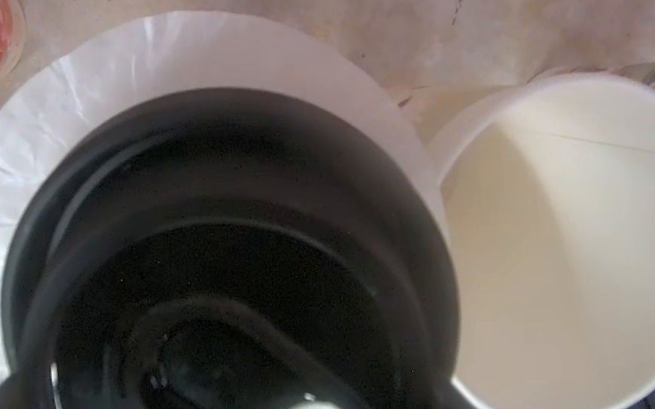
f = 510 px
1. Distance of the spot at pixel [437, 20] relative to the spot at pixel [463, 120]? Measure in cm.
18.3
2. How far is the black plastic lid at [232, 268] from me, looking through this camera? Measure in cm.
8.5
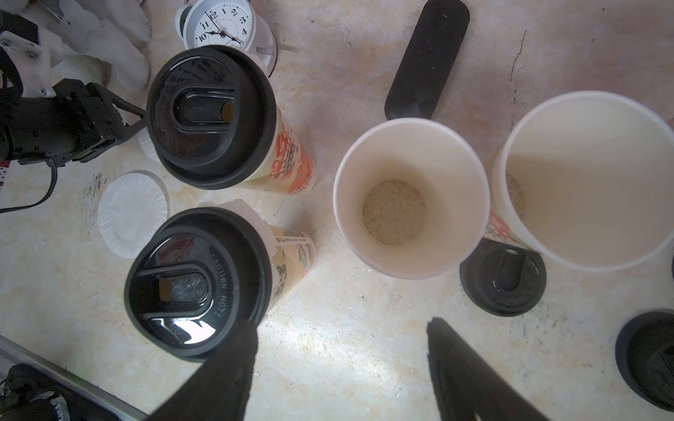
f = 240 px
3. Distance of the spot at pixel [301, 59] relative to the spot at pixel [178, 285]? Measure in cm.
32.1
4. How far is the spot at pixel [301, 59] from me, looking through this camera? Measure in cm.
34.5
